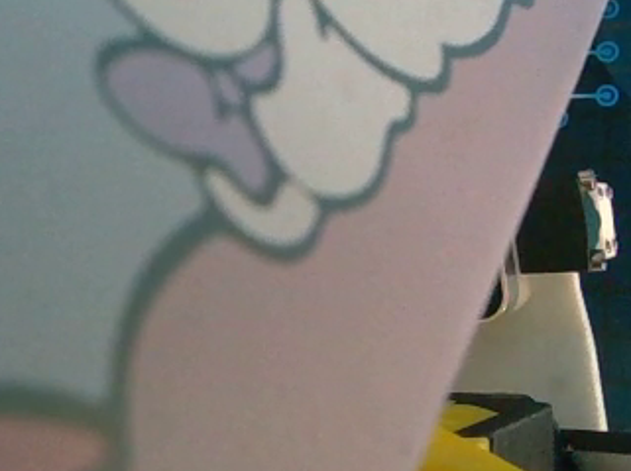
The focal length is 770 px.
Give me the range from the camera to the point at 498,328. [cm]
Approximately 19.7 cm.
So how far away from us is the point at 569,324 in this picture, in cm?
About 19.4 cm from the camera.
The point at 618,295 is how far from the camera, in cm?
66.8 cm, roughly.
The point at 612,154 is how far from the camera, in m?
I'd say 0.660 m.
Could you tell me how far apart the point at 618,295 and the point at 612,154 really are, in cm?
About 11.7 cm apart.
